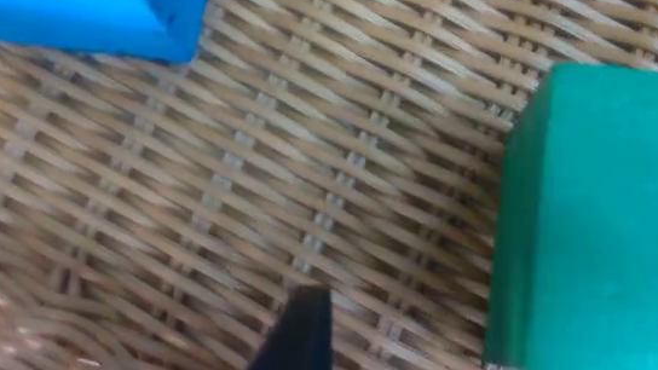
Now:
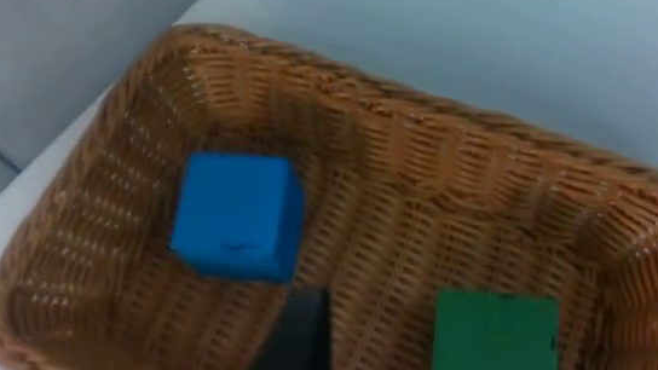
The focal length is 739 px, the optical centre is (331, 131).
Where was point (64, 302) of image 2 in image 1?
out of view
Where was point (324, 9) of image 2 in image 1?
out of view
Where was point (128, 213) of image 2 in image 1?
out of view
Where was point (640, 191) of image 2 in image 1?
out of view
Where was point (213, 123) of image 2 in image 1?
out of view
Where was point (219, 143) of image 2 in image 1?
out of view
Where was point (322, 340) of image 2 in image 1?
on the gripper
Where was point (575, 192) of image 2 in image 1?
out of view
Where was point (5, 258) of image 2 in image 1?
out of view
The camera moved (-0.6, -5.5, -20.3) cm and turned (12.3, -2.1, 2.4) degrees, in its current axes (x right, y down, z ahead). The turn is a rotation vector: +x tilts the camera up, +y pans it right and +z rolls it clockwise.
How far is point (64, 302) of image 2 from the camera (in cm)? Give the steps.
Same point in image 1: out of view, so can't triangulate
Estimated depth: about 36.7 cm
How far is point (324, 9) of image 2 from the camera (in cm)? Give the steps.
Same point in image 1: out of view, so can't triangulate
Estimated depth: about 47.0 cm
